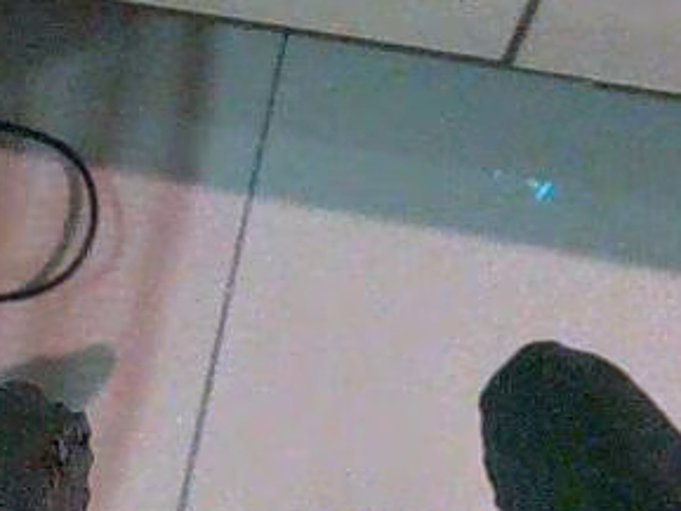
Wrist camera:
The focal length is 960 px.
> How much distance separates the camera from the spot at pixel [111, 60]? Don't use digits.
seventy-one centimetres
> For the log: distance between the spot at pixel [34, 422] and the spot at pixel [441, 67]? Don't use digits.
sixty-four centimetres
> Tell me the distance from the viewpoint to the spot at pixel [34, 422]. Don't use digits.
nine centimetres
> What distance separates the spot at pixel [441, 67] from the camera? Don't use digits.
seventy-one centimetres
